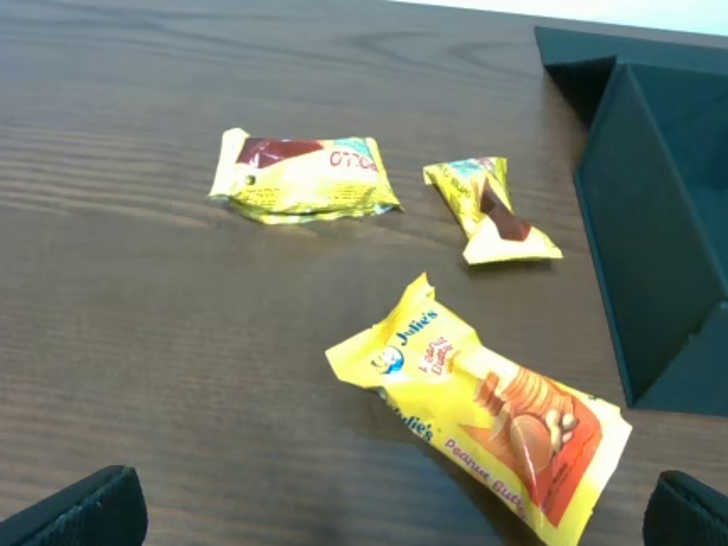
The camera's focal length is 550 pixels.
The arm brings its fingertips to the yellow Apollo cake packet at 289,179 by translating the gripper 5.6 cm to the left, 0.2 cm up and 22.7 cm forward.
